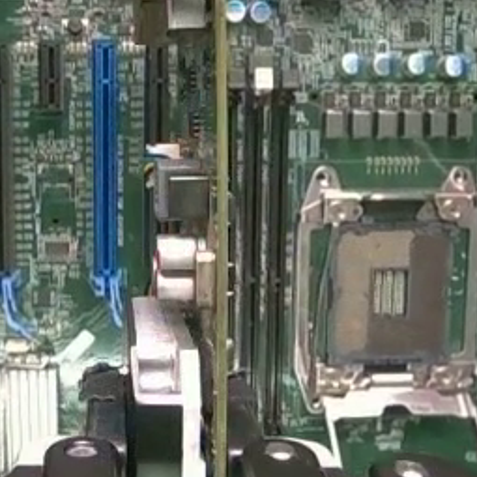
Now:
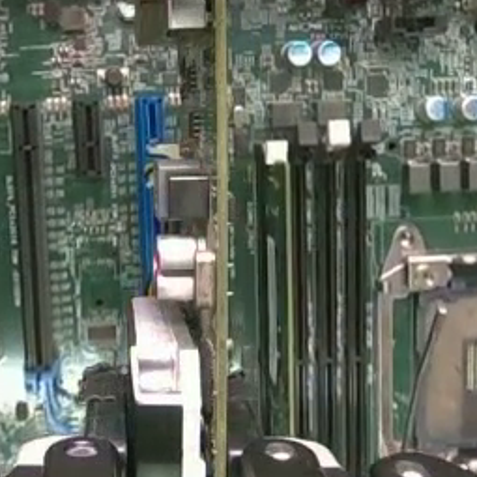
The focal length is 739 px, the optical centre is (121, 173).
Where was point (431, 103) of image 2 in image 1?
[347, 59]
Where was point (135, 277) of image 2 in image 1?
[87, 201]
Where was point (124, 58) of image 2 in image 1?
[85, 11]
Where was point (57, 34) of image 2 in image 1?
out of view
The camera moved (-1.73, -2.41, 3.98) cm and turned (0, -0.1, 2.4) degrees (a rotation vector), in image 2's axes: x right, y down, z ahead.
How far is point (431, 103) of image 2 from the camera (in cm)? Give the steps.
Match in image 1: (347, 59)
Lens distortion: small
Without the rotation = (347, 59) rotated by (0, 0.1, -2.4) degrees = (343, 50)
Disparity in x = 343 - 431 = -88 px
Pixels from centre = 343 - 121 = 222 px
Depth = (focal length * move right - pixels from centre * move ahead) / disparity = (739 * (-1.73) - 222 * 3.98) / (-88) = (-1278.47 - 883.56) / (-88) = -2162.03 / (-88) = 24.6 cm
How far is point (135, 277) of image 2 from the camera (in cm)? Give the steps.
Match in image 1: (87, 201)
Lens distortion: small
Without the rotation = (87, 201) rotated by (0, 0.1, -2.4) degrees = (89, 202)
Disparity in y = 202 - 277 = -75 px
Pixels from centre = 202 - 173 = 29 px
Depth = (focal length * move down - pixels from centre * move ahead) / disparity = (739 * (-2.41) - 29 * 3.98) / (-75) = (-1780.99 - 115.42) / (-75) = -1896.41 / (-75) = 25.3 cm
